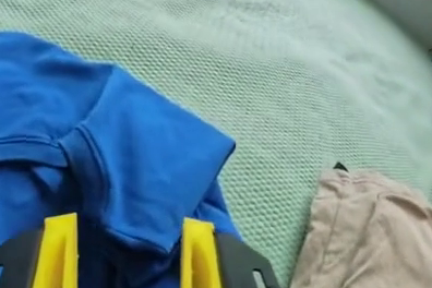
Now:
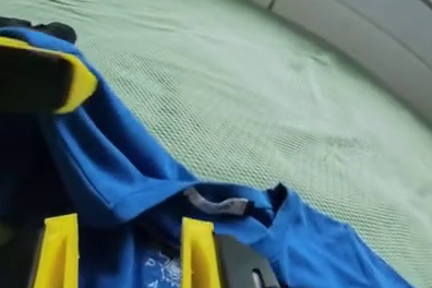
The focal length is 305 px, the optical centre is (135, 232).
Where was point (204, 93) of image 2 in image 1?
out of view
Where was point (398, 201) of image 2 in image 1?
[314, 60]
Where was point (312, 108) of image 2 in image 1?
out of view
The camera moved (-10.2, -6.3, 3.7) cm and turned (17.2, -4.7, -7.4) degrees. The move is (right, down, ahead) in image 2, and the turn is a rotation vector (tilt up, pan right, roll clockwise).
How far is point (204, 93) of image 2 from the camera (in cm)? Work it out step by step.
Match in image 1: out of view, so can't triangulate
Depth by eye: about 45.4 cm
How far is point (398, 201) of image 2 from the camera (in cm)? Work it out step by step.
Match in image 1: (314, 60)
Lens distortion: too large to triangulate
Depth by eye: about 44.2 cm
